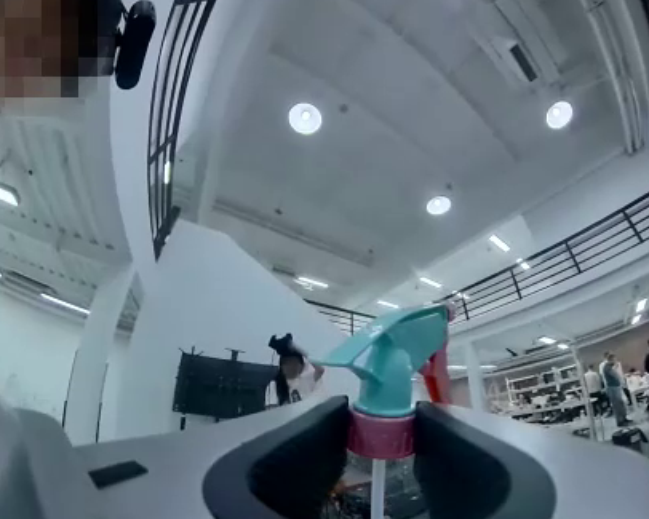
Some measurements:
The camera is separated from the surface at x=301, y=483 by 6.3 centimeters.
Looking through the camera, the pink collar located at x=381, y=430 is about 7.9 centimeters away.
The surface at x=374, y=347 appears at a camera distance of 9.1 centimeters.
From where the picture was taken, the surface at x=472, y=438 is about 5.1 centimeters away.
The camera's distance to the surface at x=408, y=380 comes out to 8.5 centimeters.
